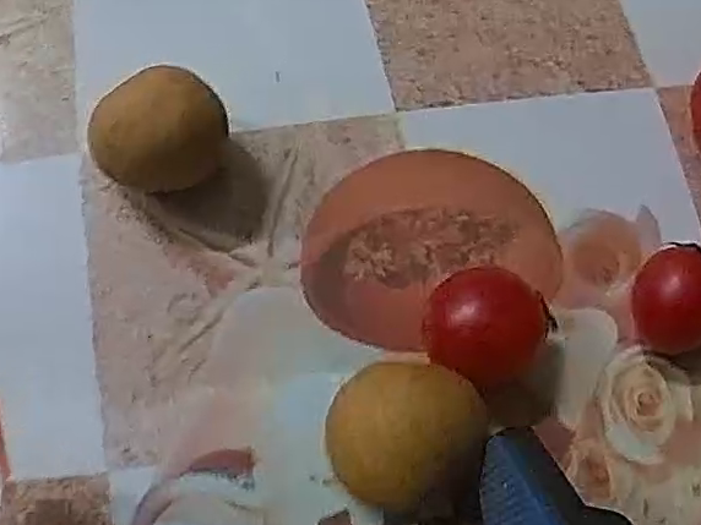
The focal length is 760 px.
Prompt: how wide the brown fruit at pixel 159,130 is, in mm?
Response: 26 mm.

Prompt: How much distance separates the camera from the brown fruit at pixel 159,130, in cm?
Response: 13.2 cm.

